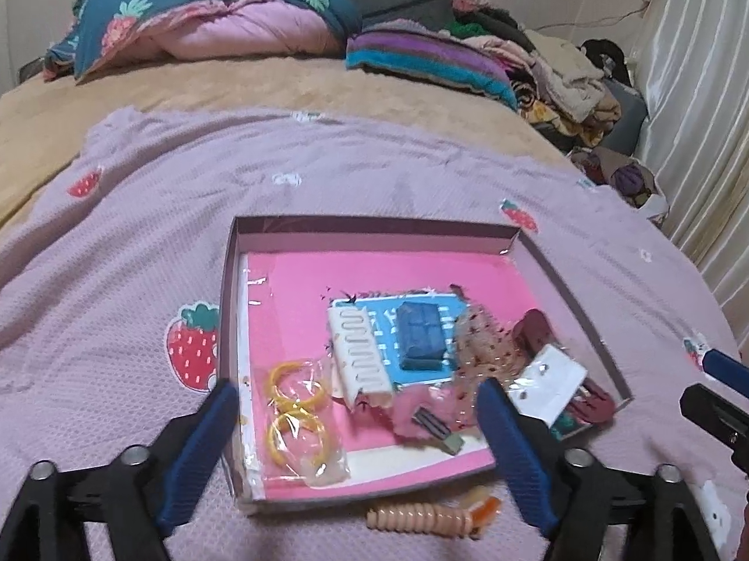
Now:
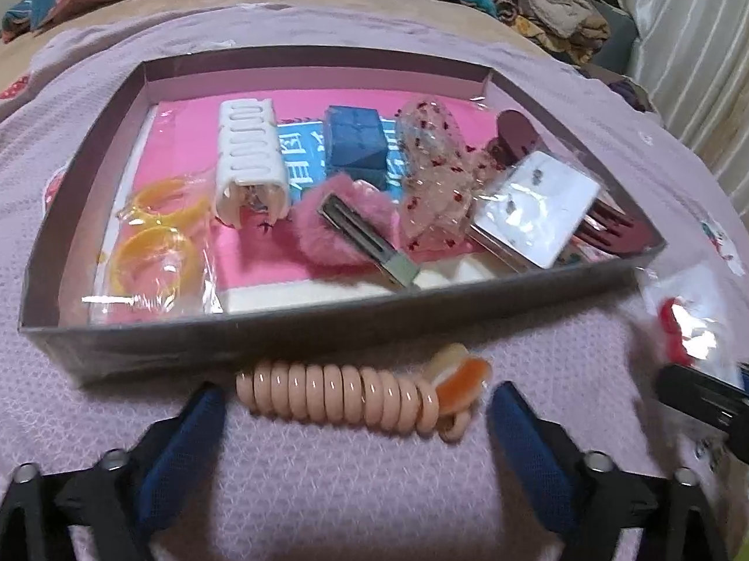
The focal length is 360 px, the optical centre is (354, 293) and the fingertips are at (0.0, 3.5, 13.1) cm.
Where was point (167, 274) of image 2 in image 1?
[314, 450]
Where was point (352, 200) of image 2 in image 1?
[431, 407]
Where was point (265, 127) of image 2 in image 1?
[369, 338]
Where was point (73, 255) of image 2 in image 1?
[234, 427]
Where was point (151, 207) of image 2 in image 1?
[285, 390]
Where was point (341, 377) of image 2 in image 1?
[423, 512]
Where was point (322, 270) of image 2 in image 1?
[404, 439]
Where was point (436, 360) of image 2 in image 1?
[471, 495]
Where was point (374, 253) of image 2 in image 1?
[439, 435]
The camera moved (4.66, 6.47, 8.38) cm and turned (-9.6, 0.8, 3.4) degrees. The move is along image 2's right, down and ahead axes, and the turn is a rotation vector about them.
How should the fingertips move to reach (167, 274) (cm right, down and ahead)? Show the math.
Match in image 1: (314, 450)
Lens distortion: too large to triangulate
Estimated depth ≈ 12.3 cm
Right of the camera ≈ -7.1 cm
Down from the camera ≈ -0.7 cm
From the fingertips = (right, down, depth) - fingertips = (-7.1, -0.7, 12.3) - (0.0, 3.5, 13.1) = (-7.1, -4.2, -0.8) cm
Between the fingers? no
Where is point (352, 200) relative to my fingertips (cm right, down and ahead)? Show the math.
Match in image 1: (431, 407)
Lens distortion: too large to triangulate
Estimated depth ≈ 12.8 cm
Right of the camera = (x - centre x) · depth / focal length = (352 - 354) · 12.8 / 360 = -0.1 cm
Down from the camera = (y - centre y) · depth / focal length = (200 - 293) · 12.8 / 360 = -3.3 cm
From the fingertips = (right, down, depth) - fingertips = (-0.1, -3.3, 12.8) - (0.0, 3.5, 13.1) = (-0.1, -6.8, -0.3) cm
Between the fingers? no
